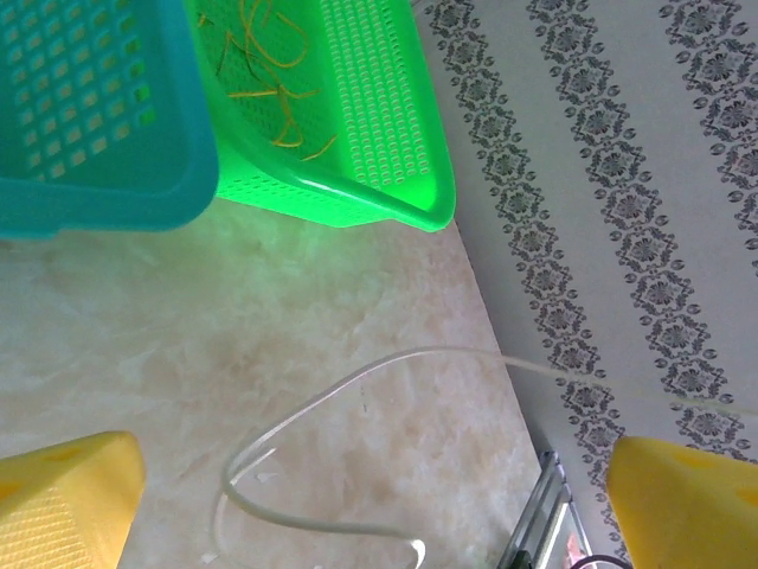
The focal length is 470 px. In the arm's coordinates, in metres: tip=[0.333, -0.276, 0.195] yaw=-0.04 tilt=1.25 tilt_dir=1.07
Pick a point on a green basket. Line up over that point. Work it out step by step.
Green basket: at (385, 168)
Spot straight below the gripper: (17, 514)
Offset right in the picture ≈ 0.169 m
Offset up in the picture ≈ 0.298 m
Picture right, in the arm's axes = (cos(yaw), sin(yaw)) = (cos(-0.04), sin(-0.04)) = (0.999, -0.040)
Picture up, in the arm's axes = (-sin(yaw), cos(yaw)) = (0.040, 0.999)
Move = offset right · picture right + offset up · picture up = 0.169 · (0.999, -0.040) + 0.298 · (0.040, 0.999) = (0.181, 0.291) m
Goal = tip + move = (0.333, -0.276) + (0.181, 0.291) = (0.514, 0.015) m
Distance to move = √(0.181² + 0.291²) = 0.343 m
Lined up already (within 0.02 m)? 0.343 ≥ 0.02, so no
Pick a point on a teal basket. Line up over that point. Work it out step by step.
Teal basket: at (109, 148)
Spot straight below the gripper: (17, 514)
Offset right in the picture ≈ -0.040 m, ignoring height (the point only appears right of the landing spot because of the viewpoint)
Offset up in the picture ≈ 0.127 m
Picture right, in the arm's axes = (cos(yaw), sin(yaw)) = (cos(-0.04), sin(-0.04)) = (0.999, -0.040)
Picture up, in the arm's axes = (-sin(yaw), cos(yaw)) = (0.040, 0.999)
Move = offset right · picture right + offset up · picture up = -0.040 · (0.999, -0.040) + 0.127 · (0.040, 0.999) = (-0.035, 0.128) m
Goal = tip + move = (0.333, -0.276) + (-0.035, 0.128) = (0.298, -0.148) m
Distance to move = √((-0.035)² + 0.128²) = 0.133 m
Lined up already (within 0.02 m)? 0.133 ≥ 0.02, so no
